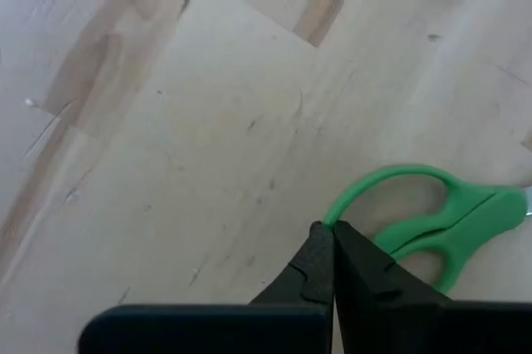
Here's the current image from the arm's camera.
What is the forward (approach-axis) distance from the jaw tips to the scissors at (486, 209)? Approx. 0.3 inches
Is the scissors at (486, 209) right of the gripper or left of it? Right
